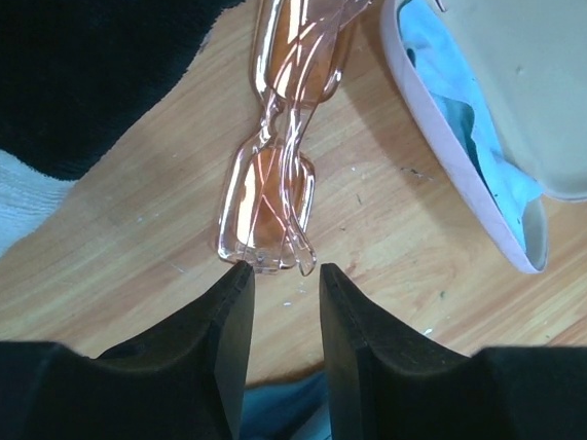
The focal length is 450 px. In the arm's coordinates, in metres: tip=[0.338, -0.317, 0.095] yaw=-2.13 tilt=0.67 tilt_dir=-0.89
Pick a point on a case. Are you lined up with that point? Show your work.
Case: pixel (526, 12)
Where the gripper would land if lowered straight down: (245, 211)
Offset right in the image ≈ 0.140 m
Offset up in the image ≈ 0.099 m
Image right, in the arm's axes = (cos(yaw), sin(yaw)) = (cos(-2.13), sin(-2.13)) = (-0.531, -0.848)
Image up, in the arm's axes = (-sin(yaw), cos(yaw)) = (0.848, -0.531)
Move = offset right * image right + offset up * image up = 0.140 * (-0.531, -0.848) + 0.099 * (0.848, -0.531) = (0.010, -0.171) m
Target = tip + move = (0.338, -0.317) + (0.010, -0.171) = (0.348, -0.488) m
Distance to move = sqrt(0.010^2 + (-0.171)^2) = 0.171 m
Lined up (within 0.02 m)? 0.171 >= 0.02, so no
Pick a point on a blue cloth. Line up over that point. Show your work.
Blue cloth: pixel (285, 411)
Where the gripper would land if lowered straight down: (245, 211)
Offset right in the image ≈ 0.021 m
Offset up in the image ≈ -0.120 m
Image right, in the arm's axes = (cos(yaw), sin(yaw)) = (cos(-2.13), sin(-2.13)) = (-0.531, -0.848)
Image up, in the arm's axes = (-sin(yaw), cos(yaw)) = (0.848, -0.531)
Move = offset right * image right + offset up * image up = 0.021 * (-0.531, -0.848) + (-0.120) * (0.848, -0.531) = (-0.113, 0.046) m
Target = tip + move = (0.338, -0.317) + (-0.113, 0.046) = (0.225, -0.271) m
Distance to move = sqrt((-0.113)^2 + 0.046^2) = 0.122 m
Lined up before moving (within 0.02 m)? 0.122 >= 0.02, so no
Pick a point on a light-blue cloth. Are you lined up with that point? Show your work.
Light-blue cloth: pixel (436, 57)
Where the gripper would land if lowered straight down: (245, 211)
Offset right in the image ≈ 0.089 m
Offset up in the image ≈ 0.076 m
Image right, in the arm's axes = (cos(yaw), sin(yaw)) = (cos(-2.13), sin(-2.13)) = (-0.531, -0.848)
Image up, in the arm's axes = (-sin(yaw), cos(yaw)) = (0.848, -0.531)
Move = offset right * image right + offset up * image up = 0.089 * (-0.531, -0.848) + 0.076 * (0.848, -0.531) = (0.017, -0.116) m
Target = tip + move = (0.338, -0.317) + (0.017, -0.116) = (0.355, -0.433) m
Distance to move = sqrt(0.017^2 + (-0.116)^2) = 0.117 m
Lined up (within 0.02 m)? 0.117 >= 0.02, so no
